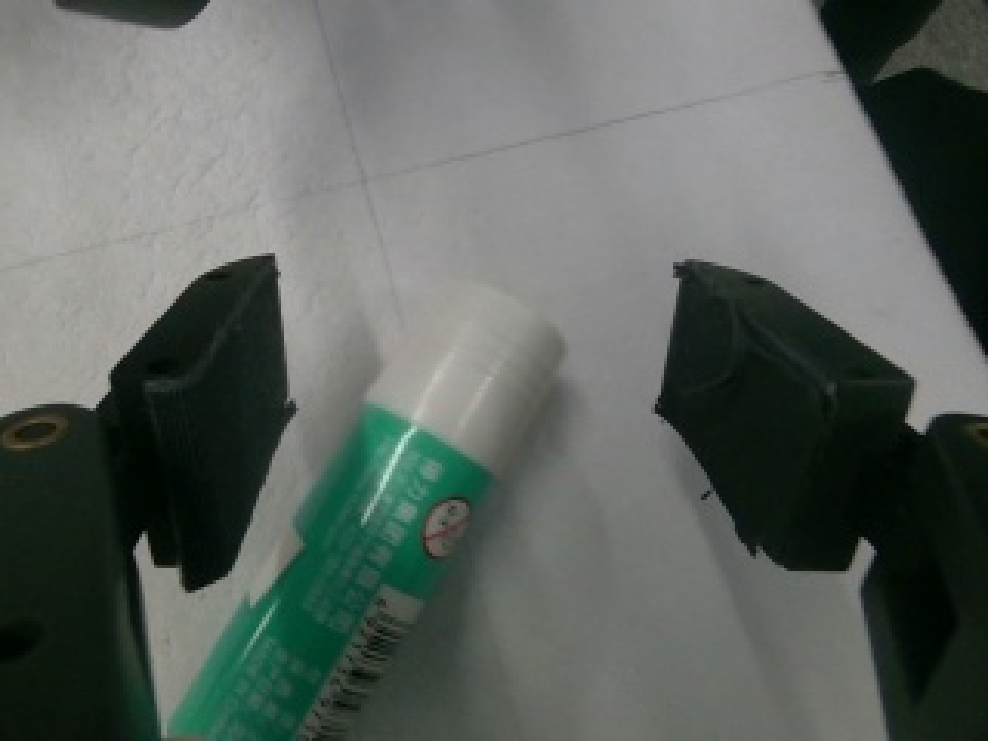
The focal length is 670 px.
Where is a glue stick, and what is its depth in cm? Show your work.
Position in the image: (325, 615)
Endpoints: (308, 496), (441, 576)
Size in the image = √((441 − 308)² + (576 − 496)²) = 155 px
True size ≈ 2.4 cm
Depth = focal length × true size / size in the image = 670 × 2.4 / 155 = 10.4 cm
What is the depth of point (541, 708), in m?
0.12
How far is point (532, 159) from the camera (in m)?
0.14
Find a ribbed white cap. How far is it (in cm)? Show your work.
Position in the image: (467, 378)
Endpoints: (433, 434), (512, 298)
Size in the image = √((512 − 433)² + (434 − 298)²) = 157 px
True size ≈ 2.5 cm
Depth = focal length × true size / size in the image = 670 × 2.5 / 157 = 10.7 cm
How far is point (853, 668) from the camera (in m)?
0.12
